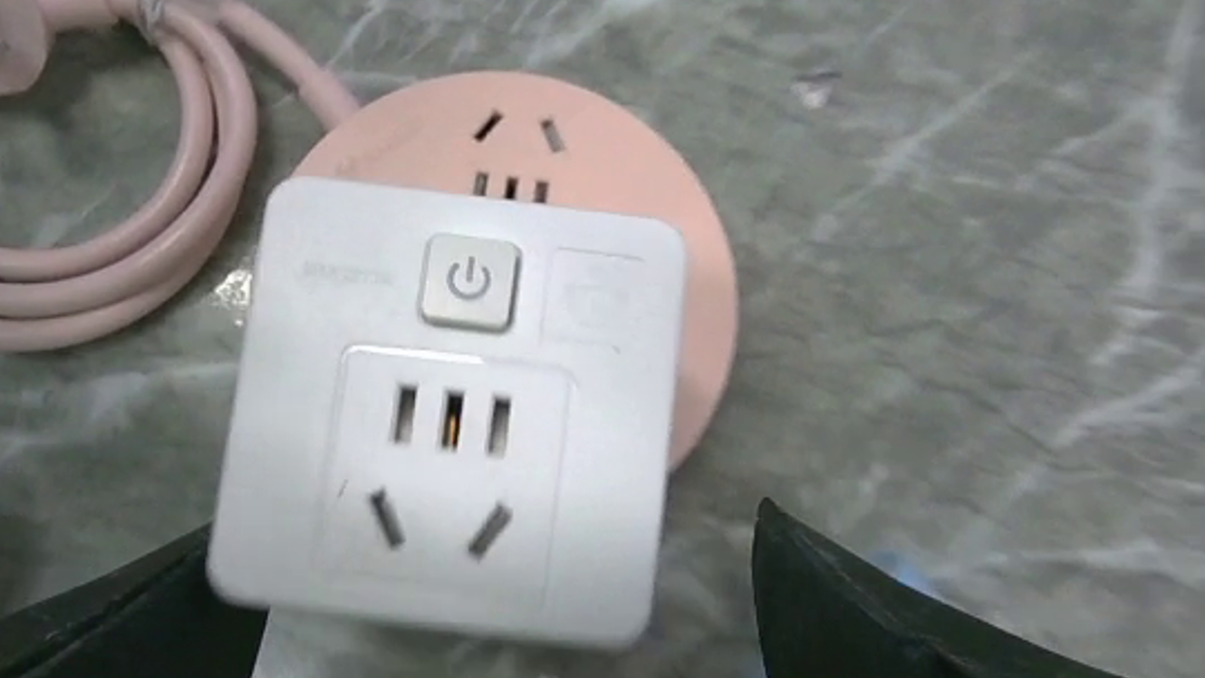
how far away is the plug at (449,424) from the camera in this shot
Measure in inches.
Roughly 4.6 inches.
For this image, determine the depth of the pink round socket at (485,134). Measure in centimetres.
It's 18.5 centimetres away.
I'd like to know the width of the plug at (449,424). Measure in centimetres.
Close to 5.7 centimetres.
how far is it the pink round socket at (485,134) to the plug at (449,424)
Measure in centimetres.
9.2 centimetres
